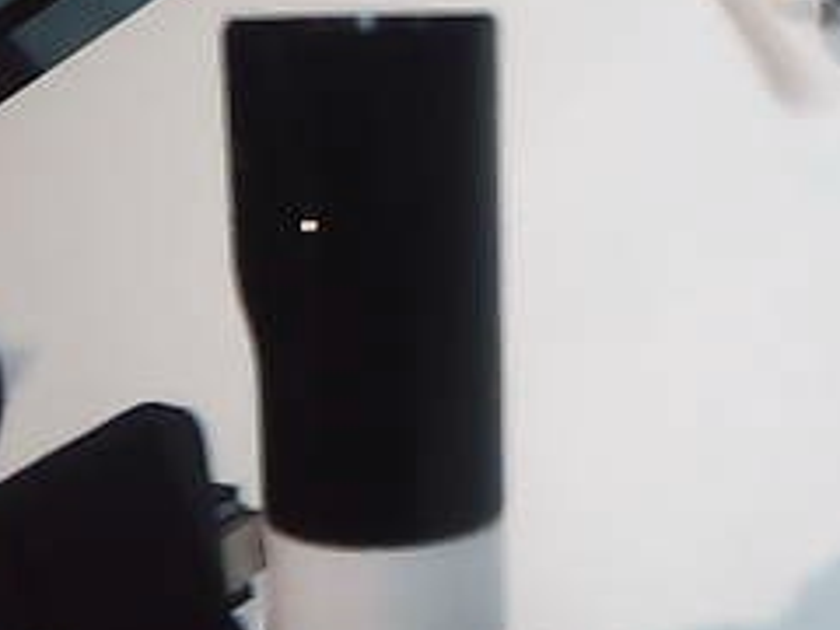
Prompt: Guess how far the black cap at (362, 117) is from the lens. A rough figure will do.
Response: The black cap at (362, 117) sits about 0.09 meters away.

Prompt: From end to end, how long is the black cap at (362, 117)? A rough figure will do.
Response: Approximately 0.03 meters.

